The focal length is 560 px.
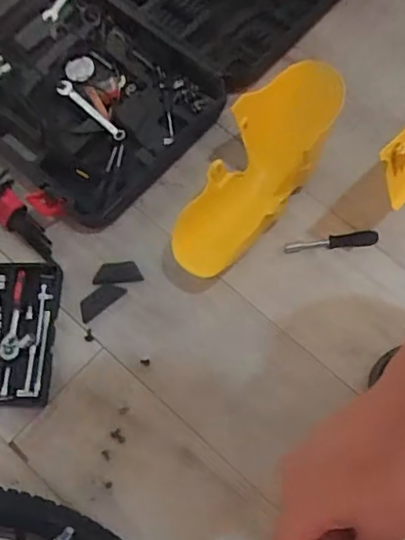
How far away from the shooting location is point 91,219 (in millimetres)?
918

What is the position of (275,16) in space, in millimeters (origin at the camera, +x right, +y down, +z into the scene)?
(126, -411, 1023)

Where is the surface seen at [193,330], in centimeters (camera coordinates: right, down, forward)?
(-1.2, 9.4, 85.0)

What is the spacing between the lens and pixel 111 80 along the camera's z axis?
3.313 ft

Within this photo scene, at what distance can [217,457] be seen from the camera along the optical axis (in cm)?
76.6

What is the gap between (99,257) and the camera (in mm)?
907

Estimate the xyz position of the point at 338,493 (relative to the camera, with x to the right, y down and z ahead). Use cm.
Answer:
(6.9, 11.3, 26.5)

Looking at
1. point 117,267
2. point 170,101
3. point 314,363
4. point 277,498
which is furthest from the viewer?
point 170,101

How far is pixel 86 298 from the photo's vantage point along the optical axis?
89.0 cm

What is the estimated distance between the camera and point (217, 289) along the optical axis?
0.872 m

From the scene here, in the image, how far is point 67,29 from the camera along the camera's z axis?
3.449 ft

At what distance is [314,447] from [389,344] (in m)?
0.572

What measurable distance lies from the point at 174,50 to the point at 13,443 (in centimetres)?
68.1

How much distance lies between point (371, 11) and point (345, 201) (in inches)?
15.16

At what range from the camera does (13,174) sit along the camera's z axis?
964 millimetres

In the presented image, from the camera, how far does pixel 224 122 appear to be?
984 millimetres

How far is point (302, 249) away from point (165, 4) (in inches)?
18.71

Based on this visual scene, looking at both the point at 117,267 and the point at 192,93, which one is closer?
the point at 117,267

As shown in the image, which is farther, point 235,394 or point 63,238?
point 63,238

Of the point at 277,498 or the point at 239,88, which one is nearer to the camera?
the point at 277,498

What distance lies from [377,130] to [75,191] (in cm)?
50.8

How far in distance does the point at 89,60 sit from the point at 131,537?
2.523 ft

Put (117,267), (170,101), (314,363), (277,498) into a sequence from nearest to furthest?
(277,498) → (314,363) → (117,267) → (170,101)
